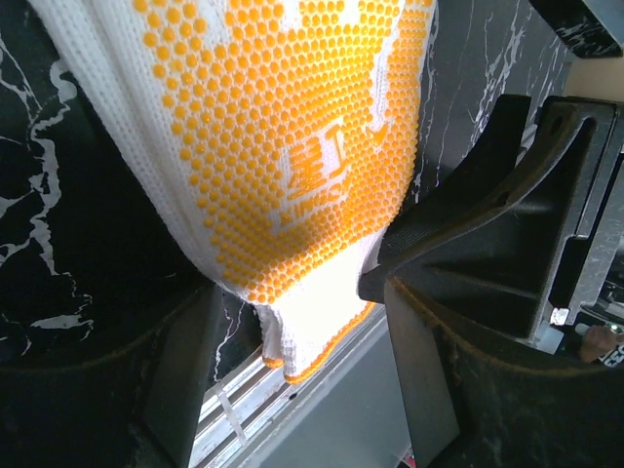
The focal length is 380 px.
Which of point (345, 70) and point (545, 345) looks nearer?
point (345, 70)

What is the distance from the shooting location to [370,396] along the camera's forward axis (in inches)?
14.26

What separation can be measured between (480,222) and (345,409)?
22.9 cm

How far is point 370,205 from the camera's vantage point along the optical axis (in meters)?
0.176

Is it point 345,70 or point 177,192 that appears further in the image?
point 345,70

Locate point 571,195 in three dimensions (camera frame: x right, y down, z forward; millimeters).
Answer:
(101, -16, 143)

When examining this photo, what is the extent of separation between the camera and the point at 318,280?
0.540ft

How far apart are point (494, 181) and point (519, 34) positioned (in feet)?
0.543

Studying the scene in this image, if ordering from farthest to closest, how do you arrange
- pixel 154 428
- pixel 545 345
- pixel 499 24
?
pixel 545 345 → pixel 499 24 → pixel 154 428

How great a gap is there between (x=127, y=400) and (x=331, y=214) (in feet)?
0.345

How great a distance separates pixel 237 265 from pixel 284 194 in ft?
0.096

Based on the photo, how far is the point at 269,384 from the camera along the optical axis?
216 mm

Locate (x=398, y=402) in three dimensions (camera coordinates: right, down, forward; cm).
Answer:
(11.3, 19.9, 46.0)

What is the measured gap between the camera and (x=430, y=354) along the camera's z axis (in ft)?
0.302

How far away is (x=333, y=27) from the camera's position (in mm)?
125

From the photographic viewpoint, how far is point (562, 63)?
418mm

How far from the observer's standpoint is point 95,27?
0.277 feet
